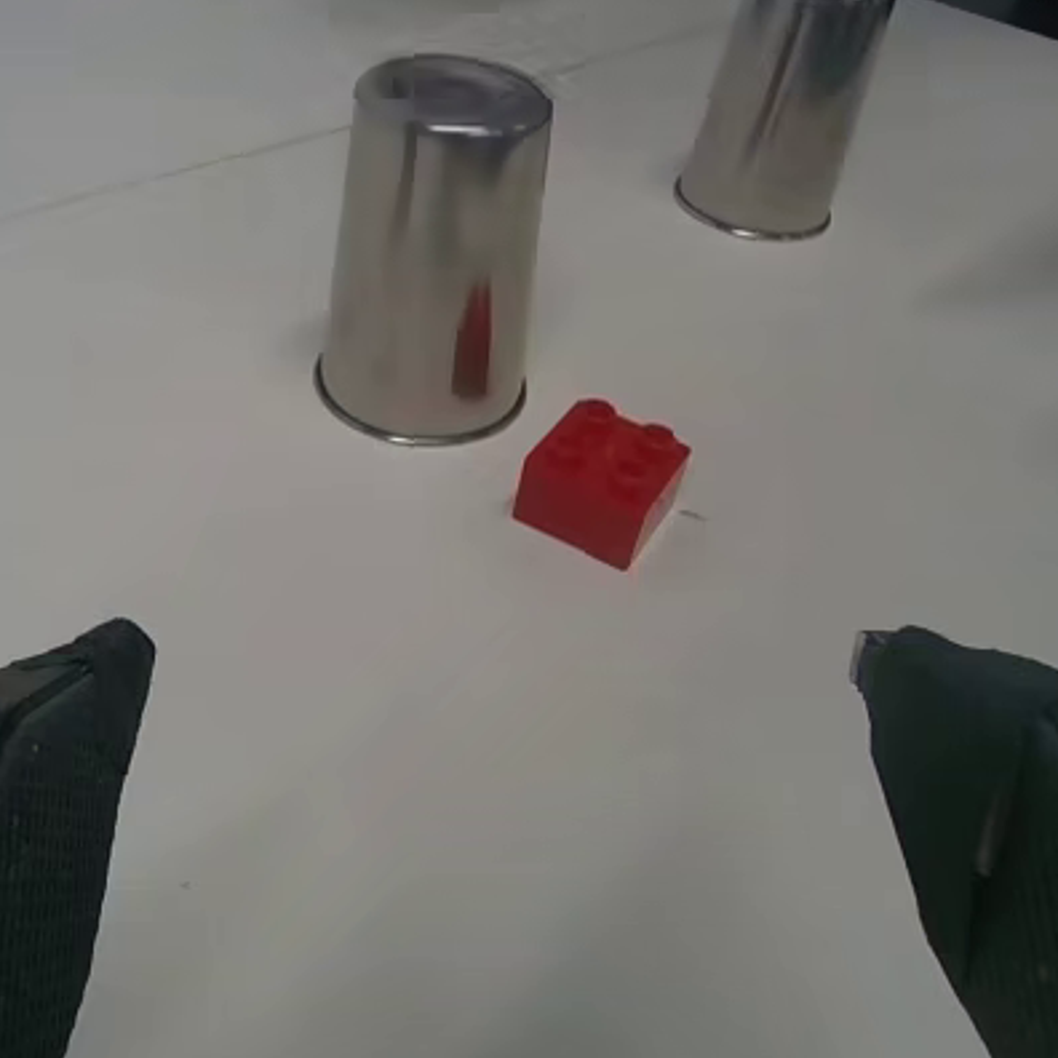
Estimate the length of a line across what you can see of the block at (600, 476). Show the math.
Actual size ≈ 3.4 cm
Opposite edges: (569, 544), (629, 418)
Apparent size = √((629 - 569)² + (544 - 418)²) = 140 px
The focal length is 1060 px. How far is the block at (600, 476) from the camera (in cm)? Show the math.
Distance from the camera = focal length × actual size / apparent size = 1060 × 3.4 / 140 = 25.7 cm
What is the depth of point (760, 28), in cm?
34.9
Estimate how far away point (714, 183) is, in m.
0.38
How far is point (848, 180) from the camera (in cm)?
43.1
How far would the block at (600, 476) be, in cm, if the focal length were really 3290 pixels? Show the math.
Distance from the camera = focal length × actual size / apparent size = 3290 × 3.4 / 140 = 79.9 cm
